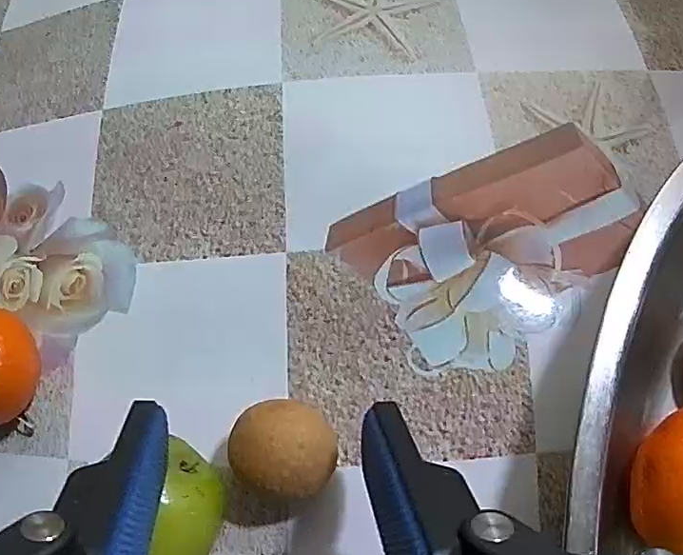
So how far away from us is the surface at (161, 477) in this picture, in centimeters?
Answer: Depth: 10.5 centimeters.
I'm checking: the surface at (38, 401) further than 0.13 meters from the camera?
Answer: yes
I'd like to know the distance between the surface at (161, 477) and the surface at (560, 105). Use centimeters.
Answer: My estimate is 16.3 centimeters.
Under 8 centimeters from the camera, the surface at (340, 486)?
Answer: no
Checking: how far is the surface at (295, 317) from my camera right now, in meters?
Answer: Roughly 0.163 meters from the viewpoint.
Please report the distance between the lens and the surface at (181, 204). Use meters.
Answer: The surface at (181, 204) sits about 0.179 meters away.
